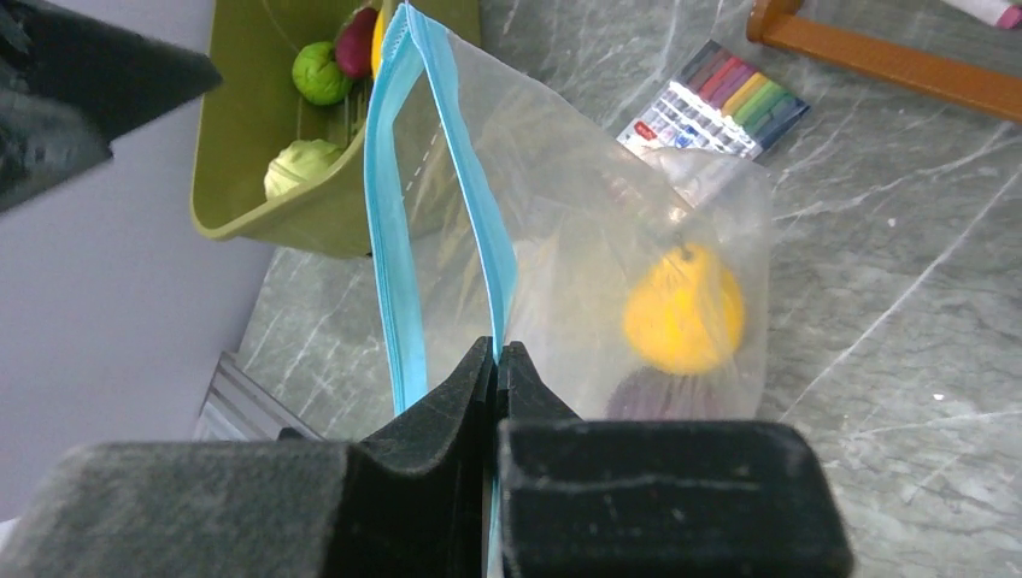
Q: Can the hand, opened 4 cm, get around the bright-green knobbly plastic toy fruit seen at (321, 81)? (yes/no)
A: no
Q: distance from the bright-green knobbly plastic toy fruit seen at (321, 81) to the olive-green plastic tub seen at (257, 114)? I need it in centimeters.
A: 8.2 cm
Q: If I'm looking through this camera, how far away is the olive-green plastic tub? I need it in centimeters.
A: 58.2 cm
